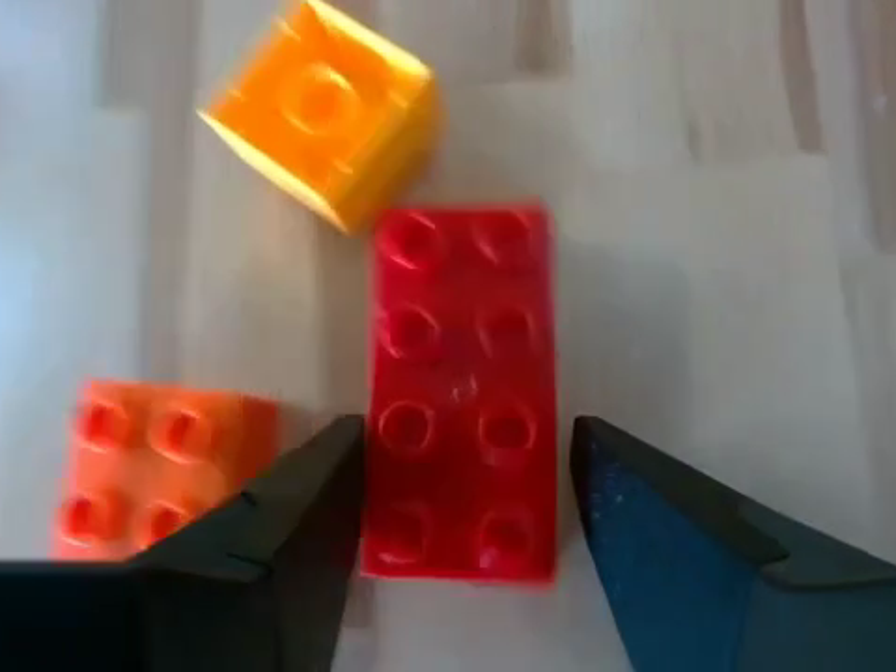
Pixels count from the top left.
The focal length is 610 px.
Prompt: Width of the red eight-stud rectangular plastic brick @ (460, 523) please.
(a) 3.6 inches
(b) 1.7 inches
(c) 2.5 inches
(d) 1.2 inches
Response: d

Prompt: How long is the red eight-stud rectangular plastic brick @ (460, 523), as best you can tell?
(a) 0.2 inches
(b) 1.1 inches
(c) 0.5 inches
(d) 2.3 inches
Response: d

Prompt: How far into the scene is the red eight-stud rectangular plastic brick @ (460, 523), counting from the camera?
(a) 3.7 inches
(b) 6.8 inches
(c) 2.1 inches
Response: a

